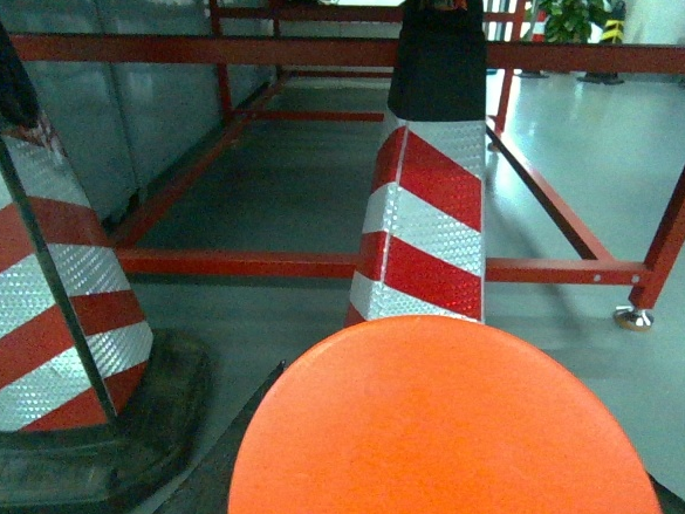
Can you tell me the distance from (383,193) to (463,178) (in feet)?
0.323

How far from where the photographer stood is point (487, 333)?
67mm

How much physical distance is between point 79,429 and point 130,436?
68 mm

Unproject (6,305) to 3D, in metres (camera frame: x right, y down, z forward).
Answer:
(-0.398, 0.058, 0.566)

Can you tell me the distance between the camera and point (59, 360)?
60.7 cm

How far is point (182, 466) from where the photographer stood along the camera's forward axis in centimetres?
70.0

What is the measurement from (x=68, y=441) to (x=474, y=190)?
651mm

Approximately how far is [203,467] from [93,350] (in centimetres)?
64.0

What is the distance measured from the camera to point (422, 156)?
1.807 feet

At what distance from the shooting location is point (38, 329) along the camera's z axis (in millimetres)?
585

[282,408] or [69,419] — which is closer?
[282,408]

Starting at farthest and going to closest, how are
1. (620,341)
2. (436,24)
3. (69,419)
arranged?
(620,341) > (69,419) > (436,24)

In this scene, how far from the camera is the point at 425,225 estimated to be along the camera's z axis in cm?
58.2

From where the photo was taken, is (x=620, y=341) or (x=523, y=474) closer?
(x=523, y=474)

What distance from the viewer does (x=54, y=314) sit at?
58.2 centimetres

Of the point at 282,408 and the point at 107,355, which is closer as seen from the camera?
the point at 282,408

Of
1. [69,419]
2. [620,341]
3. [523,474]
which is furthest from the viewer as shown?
[620,341]

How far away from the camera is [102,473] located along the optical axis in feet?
2.096

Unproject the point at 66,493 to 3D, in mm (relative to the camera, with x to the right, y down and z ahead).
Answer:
(-365, 313, 617)

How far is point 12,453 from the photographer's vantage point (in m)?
0.655

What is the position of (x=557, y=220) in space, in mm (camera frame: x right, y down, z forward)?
(569, -97, 1225)

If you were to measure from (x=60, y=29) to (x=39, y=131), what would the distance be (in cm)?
71.4
